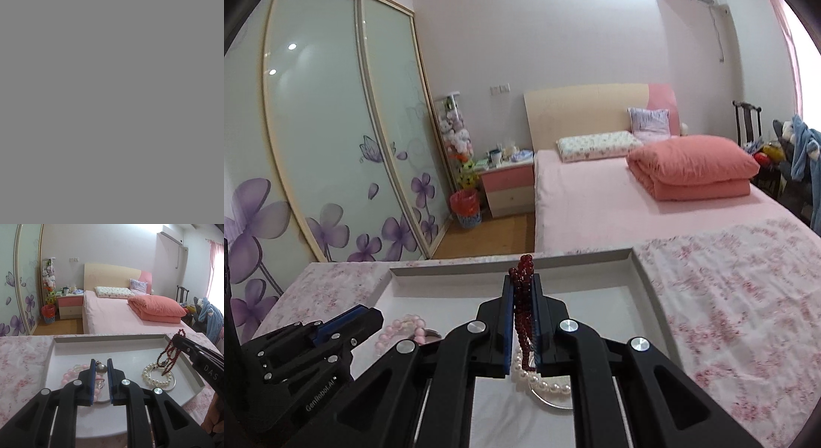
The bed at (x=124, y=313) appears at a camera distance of 1.251 meters.
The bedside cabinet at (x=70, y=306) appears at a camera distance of 1.732 meters.
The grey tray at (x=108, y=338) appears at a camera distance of 0.266 meters.
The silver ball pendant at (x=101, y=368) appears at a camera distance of 0.118 meters.
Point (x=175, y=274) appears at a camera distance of 2.194 meters.
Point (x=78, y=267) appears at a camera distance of 1.649 meters.
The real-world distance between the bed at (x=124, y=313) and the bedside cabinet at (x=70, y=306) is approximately 1.043 meters.
